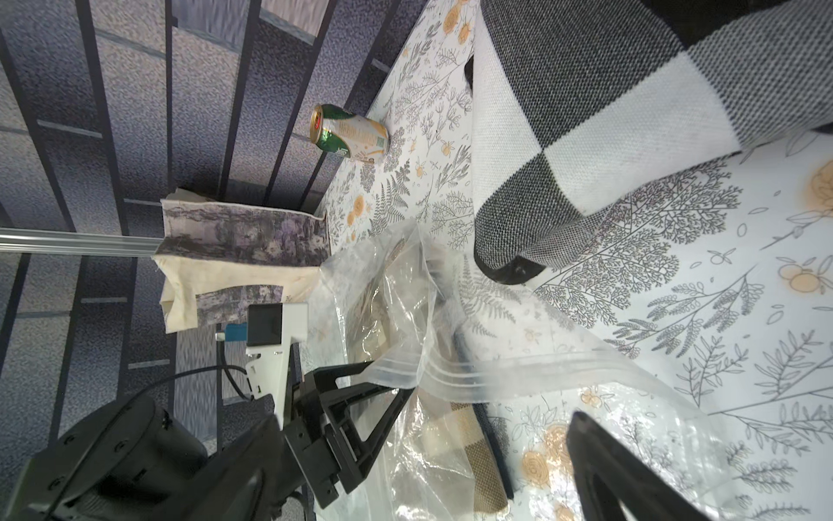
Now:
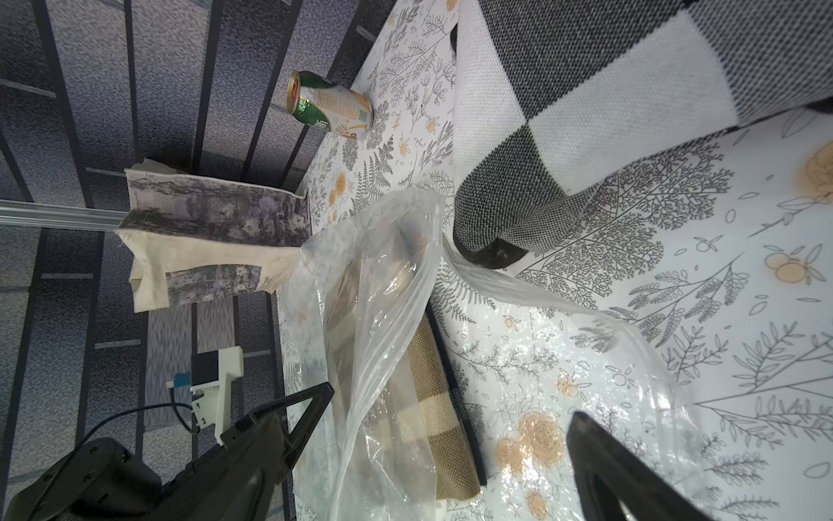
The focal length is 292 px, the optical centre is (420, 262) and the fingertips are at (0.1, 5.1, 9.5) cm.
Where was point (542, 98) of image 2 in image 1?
[555, 129]
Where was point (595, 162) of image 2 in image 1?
[608, 186]
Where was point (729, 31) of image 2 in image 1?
[726, 71]
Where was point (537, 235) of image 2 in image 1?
[555, 251]
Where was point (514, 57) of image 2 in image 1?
[528, 93]
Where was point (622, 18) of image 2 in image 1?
[627, 58]
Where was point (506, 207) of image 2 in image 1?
[525, 228]
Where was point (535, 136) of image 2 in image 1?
[550, 163]
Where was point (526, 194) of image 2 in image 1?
[545, 216]
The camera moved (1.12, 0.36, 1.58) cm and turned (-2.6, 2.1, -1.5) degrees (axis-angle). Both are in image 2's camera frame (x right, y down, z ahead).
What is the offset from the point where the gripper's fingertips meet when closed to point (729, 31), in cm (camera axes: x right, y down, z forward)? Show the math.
Same point in image 1: (726, 71)
Lens distortion: small
Corrected for the turn = (726, 71) rotated by (2.6, -2.1, 1.5) degrees = (718, 67)
Parallax in y = 67 − 31 = 36 px
Pixels from centre = 67 − 262 = -195 px
Depth = (focal length × move down − pixels from centre × move ahead) ÷ parallax = (292 × 0.36 − (-195) × 1.58) ÷ 36 = (105.12 − (-308.1)) ÷ 36 = 413.22 ÷ 36 = 11.5 cm
Right of the camera ≈ 12.2 cm
Down from the camera ≈ -8.5 cm
Offset = (right, down, depth) − fingertips = (12.2, -8.5, 11.5) − (0.1, 5.1, 9.5) = (12.1, -13.6, 2.0) cm
Between the fingers? no
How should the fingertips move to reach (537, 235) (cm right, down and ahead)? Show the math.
Same point in image 1: (555, 251)
Lens distortion: small
Corrected for the turn = (555, 251) rotated by (2.6, -2.1, 1.5) degrees = (543, 241)
Parallax in x = 543 − 537 = 6 px, too small to triangulate
Depth by eye ≈ 22.7 cm
Right of the camera = (x − centre x) × depth ÷ focal length = (537 − 420) × 22.7 ÷ 292 = 9.1 cm
Down from the camera = (y − centre y) × depth ÷ focal length = (235 − 262) × 22.7 ÷ 292 = -2.1 cm
Offset = (right, down, depth) − fingertips = (9.1, -2.1, 22.7) − (0.1, 5.1, 9.5) = (9.0, -7.2, 13.2) cm
Between the fingers? no
